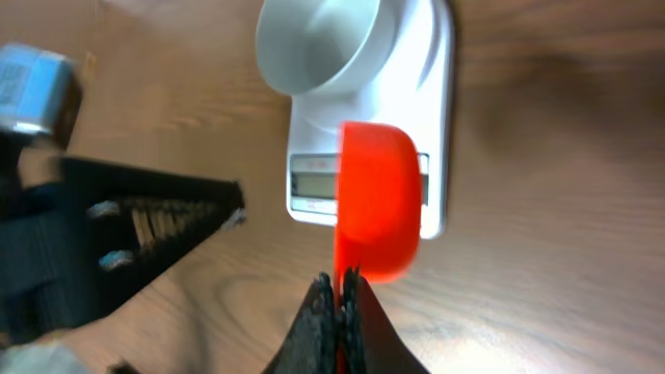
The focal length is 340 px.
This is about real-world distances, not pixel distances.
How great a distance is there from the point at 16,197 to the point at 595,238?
0.956 ft

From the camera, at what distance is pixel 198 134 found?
478 mm

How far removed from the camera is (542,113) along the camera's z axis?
0.740 ft

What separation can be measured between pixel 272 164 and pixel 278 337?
0.602ft

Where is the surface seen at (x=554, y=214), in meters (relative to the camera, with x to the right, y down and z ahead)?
(0.145, 0.019, 0.216)

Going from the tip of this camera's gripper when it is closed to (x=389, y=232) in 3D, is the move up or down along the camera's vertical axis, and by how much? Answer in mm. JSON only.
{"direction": "up", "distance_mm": 19}

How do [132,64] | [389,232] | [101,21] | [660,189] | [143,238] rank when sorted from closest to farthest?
[389,232] < [143,238] < [660,189] < [132,64] < [101,21]

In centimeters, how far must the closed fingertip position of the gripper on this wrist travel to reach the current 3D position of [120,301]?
9.1

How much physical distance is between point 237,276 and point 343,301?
342 millimetres

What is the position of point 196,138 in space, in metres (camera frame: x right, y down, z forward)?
(-0.188, -0.067, 0.479)

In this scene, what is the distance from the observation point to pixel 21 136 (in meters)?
0.15

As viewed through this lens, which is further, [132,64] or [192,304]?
[132,64]

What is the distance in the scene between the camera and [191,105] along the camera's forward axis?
0.50 m

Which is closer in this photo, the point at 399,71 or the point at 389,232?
the point at 389,232

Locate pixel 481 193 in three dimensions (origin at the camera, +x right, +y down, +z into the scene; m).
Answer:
(0.111, 0.006, 0.244)

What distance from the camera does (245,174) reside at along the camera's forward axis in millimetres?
407

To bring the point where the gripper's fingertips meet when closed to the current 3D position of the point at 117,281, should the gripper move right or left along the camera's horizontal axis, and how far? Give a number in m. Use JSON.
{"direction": "left", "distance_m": 0.084}

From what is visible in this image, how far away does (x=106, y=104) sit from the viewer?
710 millimetres

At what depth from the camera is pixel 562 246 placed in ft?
0.69

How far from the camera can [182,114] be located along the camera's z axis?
0.51 metres

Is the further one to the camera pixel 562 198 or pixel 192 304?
pixel 192 304

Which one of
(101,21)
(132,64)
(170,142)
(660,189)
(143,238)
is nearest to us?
(143,238)

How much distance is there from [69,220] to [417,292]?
9.03 inches

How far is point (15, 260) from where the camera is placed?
4.82 inches

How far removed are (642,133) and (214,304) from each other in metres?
0.43

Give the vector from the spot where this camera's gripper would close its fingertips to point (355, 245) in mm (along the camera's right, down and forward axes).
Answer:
(9, -15, 15)
